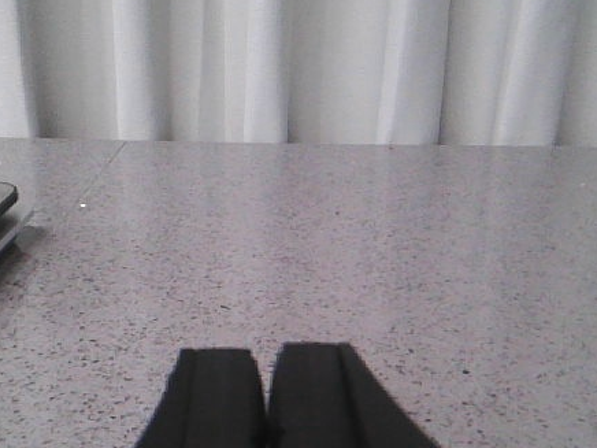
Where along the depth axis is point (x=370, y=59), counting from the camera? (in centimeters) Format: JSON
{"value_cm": 71.9}

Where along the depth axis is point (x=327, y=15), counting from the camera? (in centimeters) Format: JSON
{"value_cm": 70.4}

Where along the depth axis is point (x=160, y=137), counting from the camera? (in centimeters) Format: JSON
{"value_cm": 73.8}

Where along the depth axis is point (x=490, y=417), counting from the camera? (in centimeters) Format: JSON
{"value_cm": 29.9}

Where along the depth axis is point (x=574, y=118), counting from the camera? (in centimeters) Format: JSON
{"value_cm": 75.3}

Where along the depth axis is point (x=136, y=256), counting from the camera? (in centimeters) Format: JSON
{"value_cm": 43.4}

